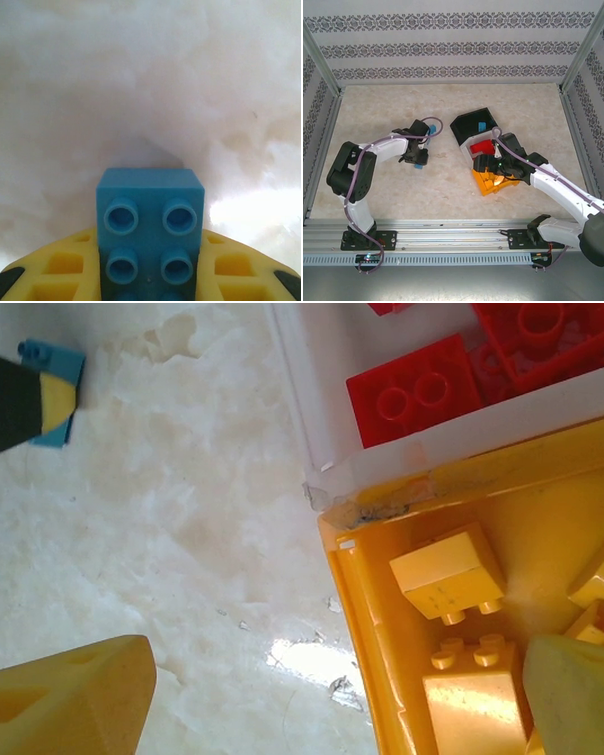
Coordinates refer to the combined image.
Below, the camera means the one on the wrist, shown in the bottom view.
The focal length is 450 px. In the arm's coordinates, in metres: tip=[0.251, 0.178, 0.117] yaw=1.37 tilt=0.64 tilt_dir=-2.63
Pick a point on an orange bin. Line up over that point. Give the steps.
Orange bin: at (354, 587)
Where the gripper would land: (428, 591)
Error right in the picture ≈ -0.025 m
Error up in the picture ≈ 0.000 m
Picture right, in the arm's axes = (cos(yaw), sin(yaw)) = (cos(1.37), sin(1.37)) = (0.199, 0.980)
Picture up, in the arm's axes = (-sin(yaw), cos(yaw)) = (-0.980, 0.199)
Move = error right × picture right + error up × picture up = -0.025 × (0.199, 0.980) + 0.000 × (-0.980, 0.199) = (-0.005, -0.025) m
New position = tip + move = (0.251, 0.178) + (-0.005, -0.025) = (0.246, 0.153) m
Length of the move = √((-0.005)² + (-0.025)²) = 0.025 m
Lined up to begin with (within 0.02 m)? 0.025 ≥ 0.02, so no
